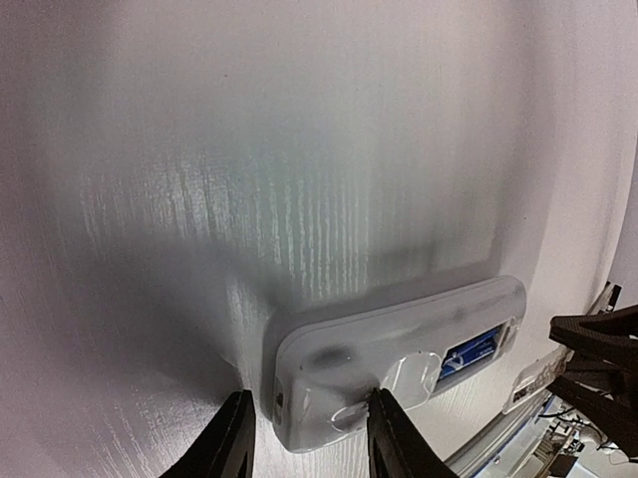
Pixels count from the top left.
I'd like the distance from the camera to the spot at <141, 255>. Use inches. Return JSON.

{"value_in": 2.7}

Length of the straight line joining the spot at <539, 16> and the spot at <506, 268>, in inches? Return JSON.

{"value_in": 5.5}

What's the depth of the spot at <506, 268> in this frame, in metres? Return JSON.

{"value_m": 0.164}

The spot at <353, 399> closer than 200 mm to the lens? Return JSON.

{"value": true}

